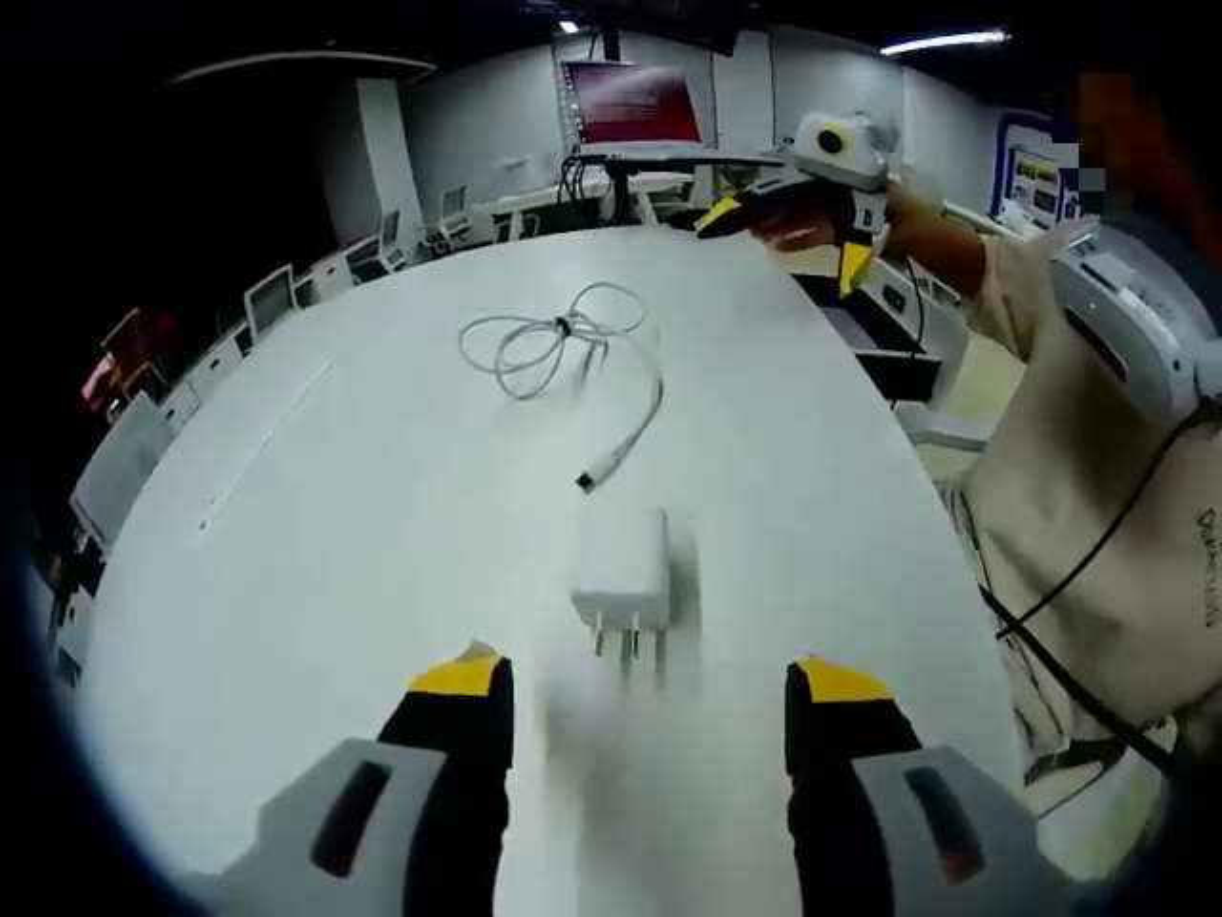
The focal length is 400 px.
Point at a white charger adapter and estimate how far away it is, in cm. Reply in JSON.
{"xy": [621, 574], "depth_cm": 13.6}
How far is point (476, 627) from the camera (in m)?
0.159
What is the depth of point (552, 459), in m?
0.229
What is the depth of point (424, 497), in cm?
21.6
